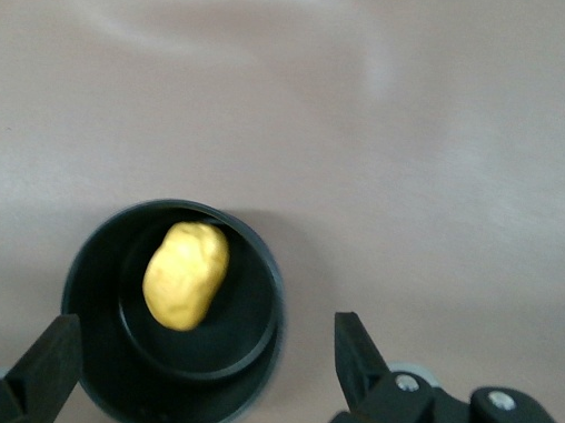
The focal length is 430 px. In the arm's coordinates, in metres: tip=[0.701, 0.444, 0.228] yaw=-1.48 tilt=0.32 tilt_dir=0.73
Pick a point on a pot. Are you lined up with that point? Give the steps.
Pot: pixel (90, 341)
Where the gripper would land: (271, 264)
Gap right in the picture ≈ -0.143 m
Gap up in the picture ≈ -0.057 m
Picture right, in the arm's axes = (cos(yaw), sin(yaw)) = (cos(-1.48), sin(-1.48)) = (0.091, -0.996)
Picture up, in the arm's axes = (-sin(yaw), cos(yaw)) = (0.996, 0.091)
Move = gap right * picture right + gap up * picture up = -0.143 * (0.091, -0.996) + (-0.057) * (0.996, 0.091) = (-0.070, 0.137) m
Target = tip + move = (0.701, 0.444) + (-0.070, 0.137) = (0.631, 0.581) m
Distance to move = sqrt((-0.070)^2 + 0.137^2) = 0.154 m
Lined up (within 0.02 m)? 0.154 >= 0.02, so no
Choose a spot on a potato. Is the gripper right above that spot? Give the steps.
Potato: pixel (187, 274)
Where the gripper would land: (271, 264)
Gap right in the picture ≈ -0.060 m
Gap up in the picture ≈ -0.003 m
Picture right, in the arm's axes = (cos(yaw), sin(yaw)) = (cos(-1.48), sin(-1.48)) = (0.091, -0.996)
Picture up, in the arm's axes = (-sin(yaw), cos(yaw)) = (0.996, 0.091)
Move = gap right * picture right + gap up * picture up = -0.060 * (0.091, -0.996) + (-0.003) * (0.996, 0.091) = (-0.008, 0.059) m
Target = tip + move = (0.701, 0.444) + (-0.008, 0.059) = (0.693, 0.503) m
Distance to move = sqrt((-0.008)^2 + 0.059^2) = 0.060 m
Lined up (within 0.02 m)? 0.060 >= 0.02, so no
